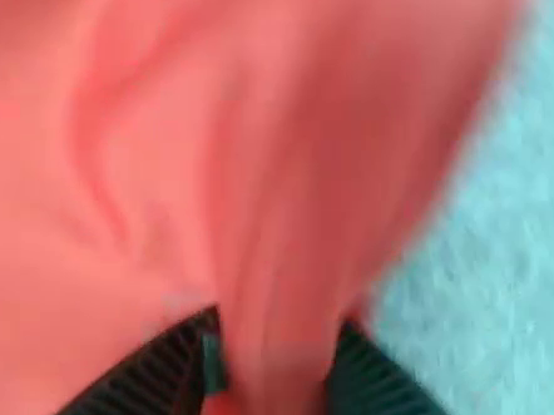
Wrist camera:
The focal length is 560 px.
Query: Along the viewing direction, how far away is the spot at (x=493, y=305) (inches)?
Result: 8 in
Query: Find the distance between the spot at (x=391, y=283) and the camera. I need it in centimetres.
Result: 18 cm
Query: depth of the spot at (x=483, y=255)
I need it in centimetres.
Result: 19 cm
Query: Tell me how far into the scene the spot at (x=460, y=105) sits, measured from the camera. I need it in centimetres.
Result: 16 cm
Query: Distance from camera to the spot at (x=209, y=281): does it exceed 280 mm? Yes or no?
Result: no
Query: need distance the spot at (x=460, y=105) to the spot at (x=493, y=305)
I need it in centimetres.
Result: 8 cm
